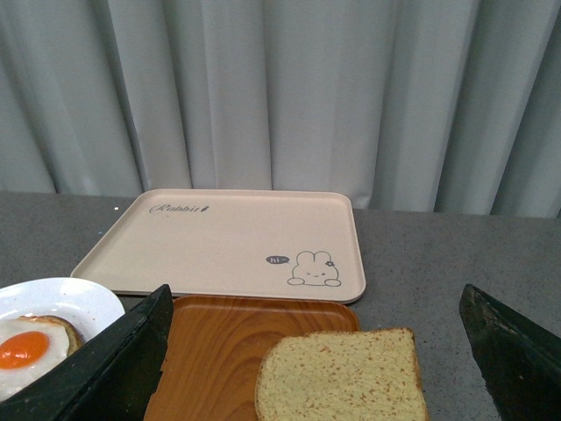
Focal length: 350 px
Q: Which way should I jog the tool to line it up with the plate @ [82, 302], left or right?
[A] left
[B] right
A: [A]
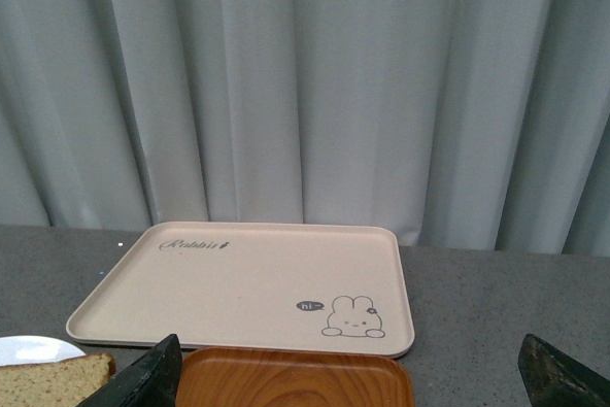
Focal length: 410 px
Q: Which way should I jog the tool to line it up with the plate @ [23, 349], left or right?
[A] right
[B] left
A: [B]
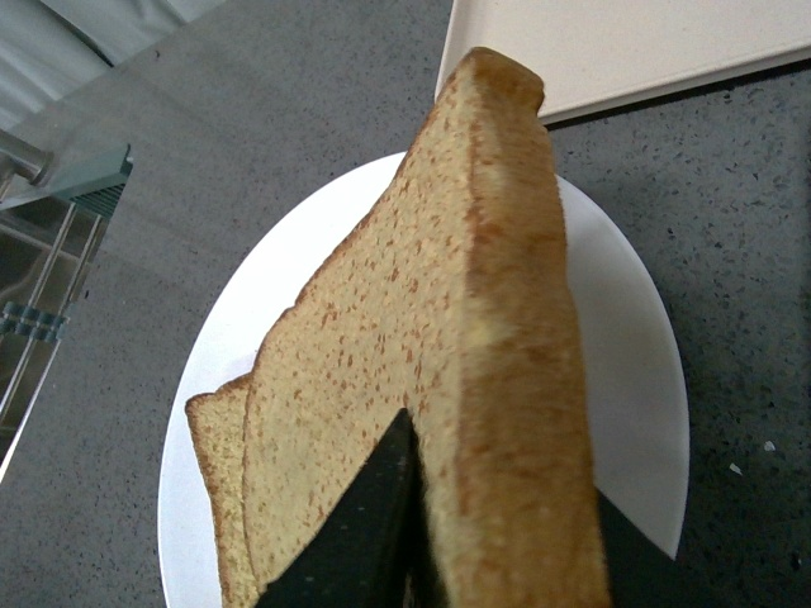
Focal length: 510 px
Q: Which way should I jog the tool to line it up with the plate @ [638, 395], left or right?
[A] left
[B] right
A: [B]
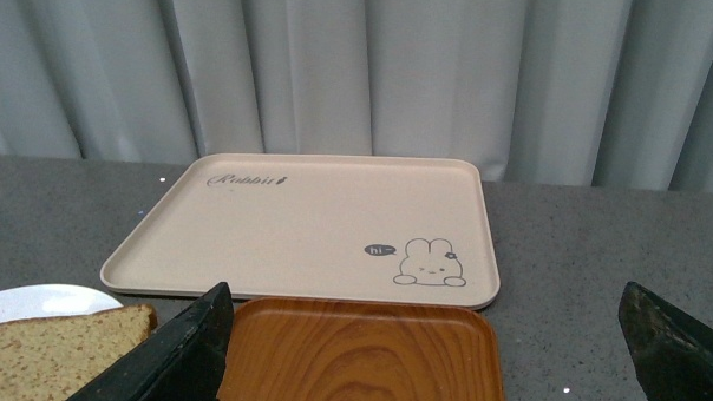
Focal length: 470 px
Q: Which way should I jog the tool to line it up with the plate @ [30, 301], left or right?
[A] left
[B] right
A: [A]
